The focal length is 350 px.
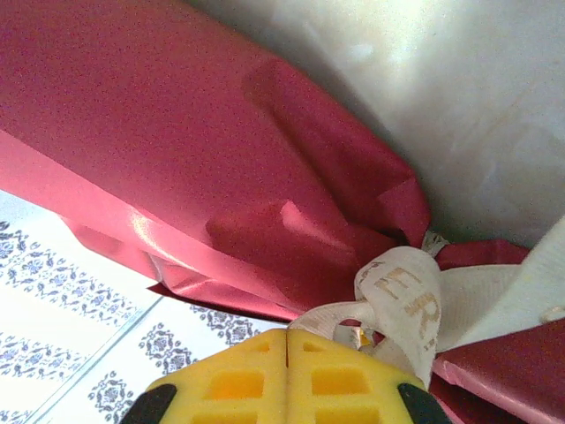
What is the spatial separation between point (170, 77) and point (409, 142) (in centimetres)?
7.9

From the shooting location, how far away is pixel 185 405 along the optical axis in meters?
0.058

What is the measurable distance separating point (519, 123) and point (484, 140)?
0.011 metres

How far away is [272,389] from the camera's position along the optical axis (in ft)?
0.204

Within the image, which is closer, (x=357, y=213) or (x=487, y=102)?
(x=487, y=102)

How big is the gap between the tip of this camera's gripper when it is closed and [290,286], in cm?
1.9

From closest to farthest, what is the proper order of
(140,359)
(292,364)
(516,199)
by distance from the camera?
(292,364) → (516,199) → (140,359)

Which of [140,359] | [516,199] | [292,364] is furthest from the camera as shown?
[140,359]

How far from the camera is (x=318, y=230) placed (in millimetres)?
101

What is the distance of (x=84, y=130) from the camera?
0.277 ft

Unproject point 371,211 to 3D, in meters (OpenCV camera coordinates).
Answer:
(0.030, -0.001, 0.118)

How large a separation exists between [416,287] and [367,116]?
0.063 meters

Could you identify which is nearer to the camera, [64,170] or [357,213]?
[64,170]

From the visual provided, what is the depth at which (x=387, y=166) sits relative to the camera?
115mm

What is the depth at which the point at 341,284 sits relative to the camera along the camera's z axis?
0.370ft

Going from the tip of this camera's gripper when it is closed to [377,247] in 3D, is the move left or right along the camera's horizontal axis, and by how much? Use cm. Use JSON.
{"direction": "right", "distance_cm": 3.0}

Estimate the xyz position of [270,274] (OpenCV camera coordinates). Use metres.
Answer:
(-0.004, 0.017, 0.103)

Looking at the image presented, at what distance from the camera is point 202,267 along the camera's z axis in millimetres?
99

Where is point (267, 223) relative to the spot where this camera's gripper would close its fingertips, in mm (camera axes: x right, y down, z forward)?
(-5, -33, 5)

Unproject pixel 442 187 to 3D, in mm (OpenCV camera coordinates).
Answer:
(57, -10, 123)

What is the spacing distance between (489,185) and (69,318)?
712mm

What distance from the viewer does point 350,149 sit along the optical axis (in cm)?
11.2

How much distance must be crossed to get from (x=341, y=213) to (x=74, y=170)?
73mm

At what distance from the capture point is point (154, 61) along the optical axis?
92 mm

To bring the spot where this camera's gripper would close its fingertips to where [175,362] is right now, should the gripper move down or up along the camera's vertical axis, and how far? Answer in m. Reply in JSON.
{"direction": "down", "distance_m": 0.289}

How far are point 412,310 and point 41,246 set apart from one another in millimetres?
547

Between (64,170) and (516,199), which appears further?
(516,199)
